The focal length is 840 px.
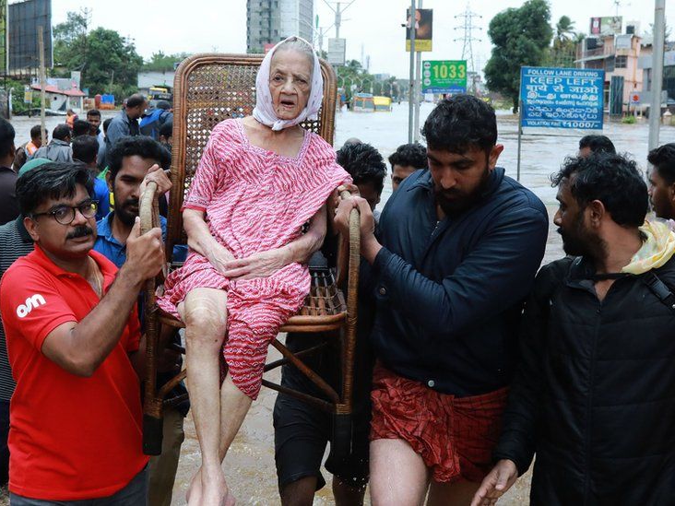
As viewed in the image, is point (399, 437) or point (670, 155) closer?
point (399, 437)

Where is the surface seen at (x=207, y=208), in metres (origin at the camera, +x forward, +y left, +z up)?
(3.07, 0.48, 0.16)

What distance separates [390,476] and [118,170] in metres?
1.96

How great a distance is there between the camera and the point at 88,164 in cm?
716

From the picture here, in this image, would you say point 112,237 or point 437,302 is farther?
point 112,237

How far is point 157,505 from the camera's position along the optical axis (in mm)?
3513

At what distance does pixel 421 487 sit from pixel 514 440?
339mm

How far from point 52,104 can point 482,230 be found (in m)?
57.8

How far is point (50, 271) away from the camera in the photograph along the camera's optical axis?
258 cm

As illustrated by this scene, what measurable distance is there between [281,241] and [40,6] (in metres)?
57.5

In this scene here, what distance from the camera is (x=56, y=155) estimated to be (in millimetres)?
8613

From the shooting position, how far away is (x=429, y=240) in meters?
2.74

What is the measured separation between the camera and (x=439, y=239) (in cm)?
271

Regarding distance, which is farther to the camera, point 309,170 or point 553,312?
point 309,170

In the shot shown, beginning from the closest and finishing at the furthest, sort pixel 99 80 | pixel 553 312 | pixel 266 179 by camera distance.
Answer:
pixel 553 312
pixel 266 179
pixel 99 80

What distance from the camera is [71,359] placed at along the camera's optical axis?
2.39 m

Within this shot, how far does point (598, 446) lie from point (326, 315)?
36.8 inches

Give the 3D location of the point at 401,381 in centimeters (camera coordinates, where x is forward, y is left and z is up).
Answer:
(280, -21, -43)

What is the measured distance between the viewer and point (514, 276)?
102 inches

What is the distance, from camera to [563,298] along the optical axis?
8.23 feet

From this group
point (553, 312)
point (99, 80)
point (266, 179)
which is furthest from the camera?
point (99, 80)

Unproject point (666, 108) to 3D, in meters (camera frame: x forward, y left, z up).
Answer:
(55.33, -21.72, 9.57)

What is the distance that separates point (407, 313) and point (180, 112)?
1.46 metres
